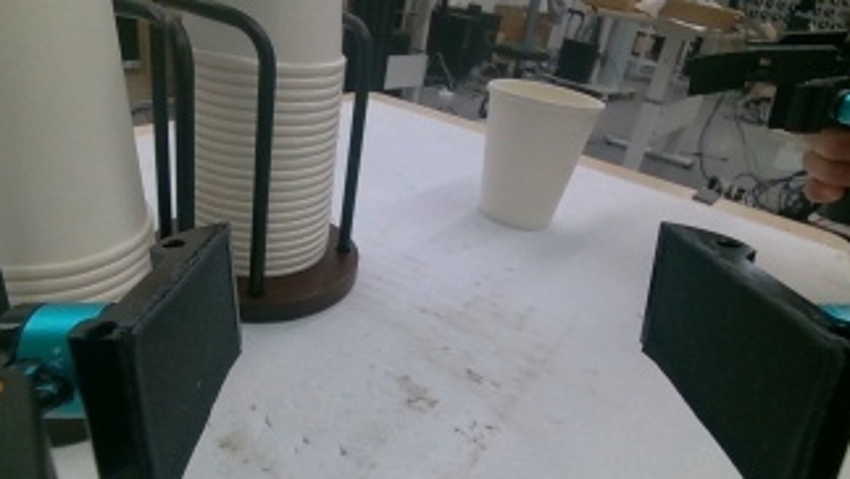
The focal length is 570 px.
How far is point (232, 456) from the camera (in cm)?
19.4
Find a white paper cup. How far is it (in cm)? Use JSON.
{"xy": [546, 117], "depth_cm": 35.9}
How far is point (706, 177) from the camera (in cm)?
290.2
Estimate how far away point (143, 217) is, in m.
0.208
